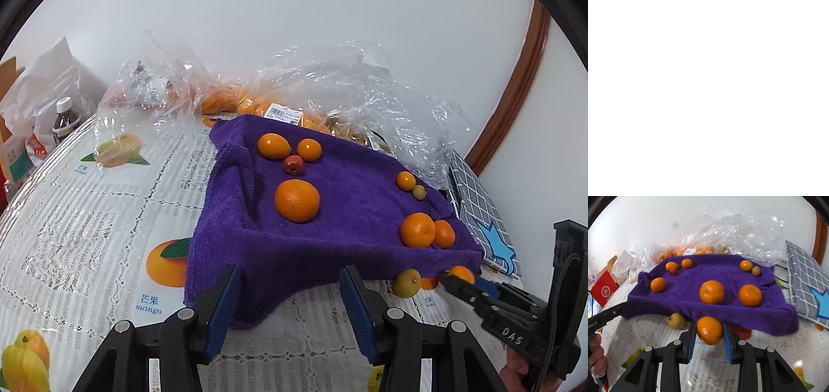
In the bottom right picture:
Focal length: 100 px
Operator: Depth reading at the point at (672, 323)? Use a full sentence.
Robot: Seen from the camera, the point at (672, 323) lies at a depth of 0.136 metres.
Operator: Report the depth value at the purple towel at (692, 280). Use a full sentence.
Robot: The camera sees the purple towel at (692, 280) at a depth of 0.242 metres.
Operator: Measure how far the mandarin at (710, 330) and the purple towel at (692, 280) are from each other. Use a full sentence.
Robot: A straight line from the mandarin at (710, 330) to the purple towel at (692, 280) would be 0.166 metres long.
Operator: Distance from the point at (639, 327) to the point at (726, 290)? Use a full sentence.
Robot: The direct distance between the point at (726, 290) and the point at (639, 327) works out to 0.199 metres.
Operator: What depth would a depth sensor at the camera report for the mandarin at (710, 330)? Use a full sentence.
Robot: The distance from the camera to the mandarin at (710, 330) is 0.100 metres.
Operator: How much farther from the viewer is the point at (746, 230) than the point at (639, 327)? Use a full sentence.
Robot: Along the optical axis, the point at (746, 230) is offset behind the point at (639, 327) by 0.102 metres.
